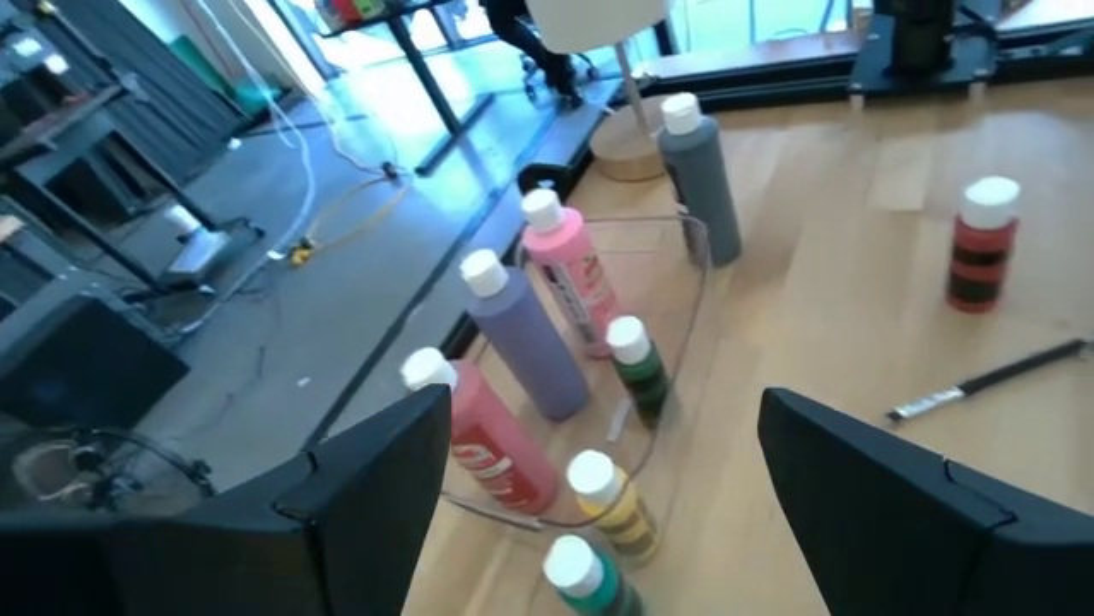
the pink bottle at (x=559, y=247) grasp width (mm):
43
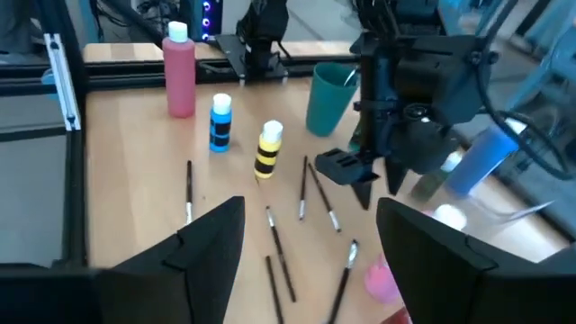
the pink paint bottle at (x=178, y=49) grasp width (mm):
47
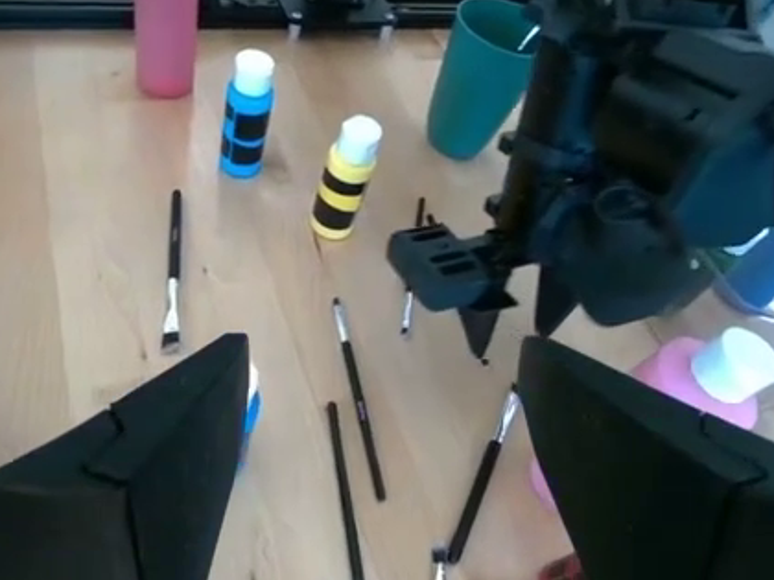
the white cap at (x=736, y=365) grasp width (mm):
33
